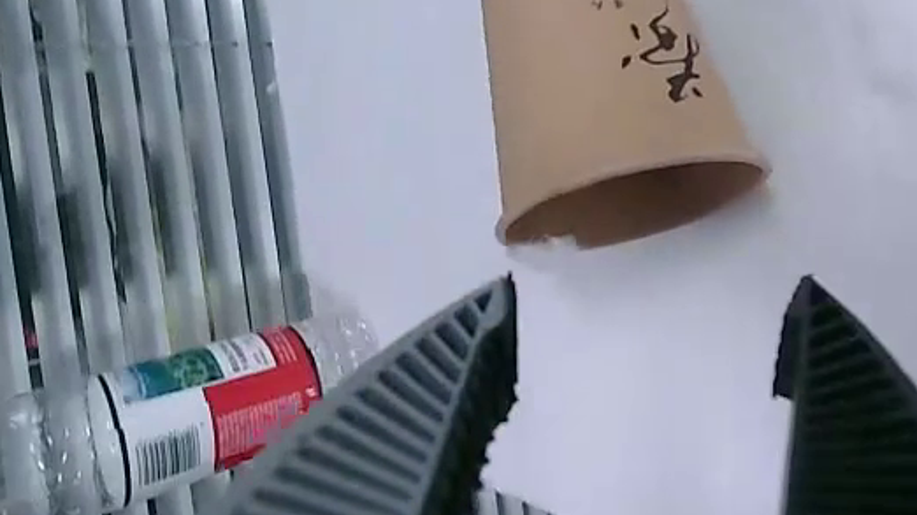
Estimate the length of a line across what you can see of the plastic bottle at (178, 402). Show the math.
Real size: about 6.1 cm
Edge pixels: (166, 357), (198, 477)
Size in pixels = sqrt((198 - 166)^2 + (477 - 357)^2) = 124 px
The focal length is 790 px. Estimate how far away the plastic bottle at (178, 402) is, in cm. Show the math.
Depth = focal length * real size / size in pixels = 790 * 6.1 / 124 = 38.9 cm
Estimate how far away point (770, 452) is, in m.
0.241
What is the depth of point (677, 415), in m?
0.269
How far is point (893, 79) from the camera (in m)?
0.194
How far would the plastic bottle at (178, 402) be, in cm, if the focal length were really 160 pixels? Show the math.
Depth = focal length * real size / size in pixels = 160 * 6.1 / 124 = 7.9 cm
